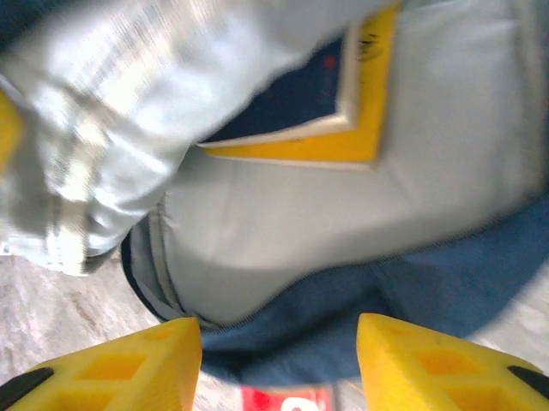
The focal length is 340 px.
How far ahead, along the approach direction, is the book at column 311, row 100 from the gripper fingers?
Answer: Something like 13.4 cm.
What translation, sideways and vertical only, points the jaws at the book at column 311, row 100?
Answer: Go 2.1 cm right and 4.4 cm up.
